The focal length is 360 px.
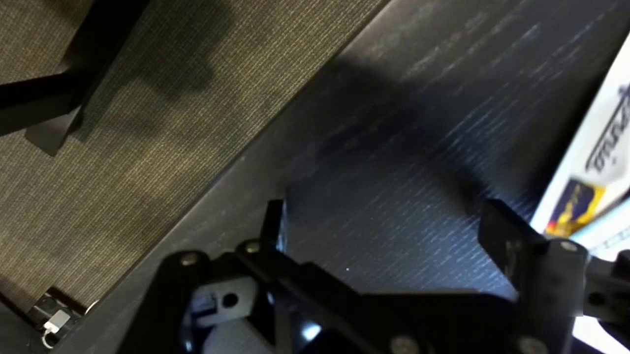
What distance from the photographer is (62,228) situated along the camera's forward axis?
936mm

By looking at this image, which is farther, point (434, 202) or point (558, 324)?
point (434, 202)

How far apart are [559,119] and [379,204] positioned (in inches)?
3.14

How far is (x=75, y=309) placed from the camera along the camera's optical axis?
1.03 meters

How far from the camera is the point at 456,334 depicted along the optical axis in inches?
3.28

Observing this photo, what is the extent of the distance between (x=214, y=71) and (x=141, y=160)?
0.28 meters

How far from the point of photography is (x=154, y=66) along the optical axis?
77.8cm

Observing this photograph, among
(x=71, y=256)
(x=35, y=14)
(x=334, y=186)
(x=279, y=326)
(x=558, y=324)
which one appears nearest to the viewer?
(x=558, y=324)

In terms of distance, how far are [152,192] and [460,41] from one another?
2.909 feet

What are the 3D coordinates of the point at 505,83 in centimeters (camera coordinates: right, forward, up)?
(7.3, 14.0, 3.7)

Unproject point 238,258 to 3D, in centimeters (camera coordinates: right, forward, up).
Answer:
(-2.4, 11.1, -2.5)

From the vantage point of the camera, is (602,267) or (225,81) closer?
(602,267)

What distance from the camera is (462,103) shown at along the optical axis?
0.475 feet

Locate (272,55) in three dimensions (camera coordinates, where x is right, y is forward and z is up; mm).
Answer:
(-94, 762, 260)

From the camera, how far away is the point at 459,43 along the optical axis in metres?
0.14

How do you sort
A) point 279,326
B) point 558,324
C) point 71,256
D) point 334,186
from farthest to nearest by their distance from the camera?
point 71,256, point 334,186, point 279,326, point 558,324

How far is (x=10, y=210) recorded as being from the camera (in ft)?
3.02

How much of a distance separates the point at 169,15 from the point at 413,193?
29.64 inches

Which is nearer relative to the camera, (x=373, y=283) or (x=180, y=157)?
(x=373, y=283)

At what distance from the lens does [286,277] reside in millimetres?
93

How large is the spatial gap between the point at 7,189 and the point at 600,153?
1.16 metres

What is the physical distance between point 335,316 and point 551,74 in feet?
0.41

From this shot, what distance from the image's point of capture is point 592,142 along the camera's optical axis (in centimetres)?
14.1
